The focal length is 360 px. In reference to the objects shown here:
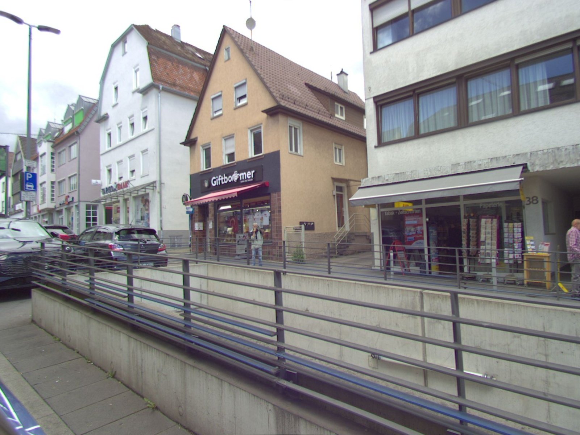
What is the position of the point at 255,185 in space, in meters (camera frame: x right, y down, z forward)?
(-1.62, -1.47, 16.92)

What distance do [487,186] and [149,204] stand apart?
68.1ft

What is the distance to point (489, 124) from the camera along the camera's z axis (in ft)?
34.5

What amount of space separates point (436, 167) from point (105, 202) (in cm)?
2658

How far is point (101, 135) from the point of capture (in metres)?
29.9

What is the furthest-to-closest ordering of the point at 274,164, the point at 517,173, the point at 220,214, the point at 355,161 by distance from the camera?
the point at 355,161
the point at 220,214
the point at 274,164
the point at 517,173

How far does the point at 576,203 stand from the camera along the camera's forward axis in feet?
53.0

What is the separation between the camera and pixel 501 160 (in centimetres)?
944

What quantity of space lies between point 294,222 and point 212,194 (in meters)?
4.99

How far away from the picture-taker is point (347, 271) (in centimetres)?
1275

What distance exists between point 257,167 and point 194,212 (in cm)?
582

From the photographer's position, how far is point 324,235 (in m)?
18.1

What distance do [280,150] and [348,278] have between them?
7.38 metres

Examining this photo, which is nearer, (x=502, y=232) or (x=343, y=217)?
(x=502, y=232)

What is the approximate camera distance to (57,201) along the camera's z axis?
124ft

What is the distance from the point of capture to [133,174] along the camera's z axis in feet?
86.9

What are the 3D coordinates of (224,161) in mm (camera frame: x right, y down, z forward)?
(-3446, -2874, 18922)

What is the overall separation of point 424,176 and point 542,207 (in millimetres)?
3100

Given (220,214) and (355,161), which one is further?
(355,161)

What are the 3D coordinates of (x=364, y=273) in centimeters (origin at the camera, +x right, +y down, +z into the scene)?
(253, 183, 1230)

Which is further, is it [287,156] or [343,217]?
[343,217]

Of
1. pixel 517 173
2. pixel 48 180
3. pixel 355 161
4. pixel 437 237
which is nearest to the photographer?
pixel 517 173

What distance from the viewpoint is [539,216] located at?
31.6ft
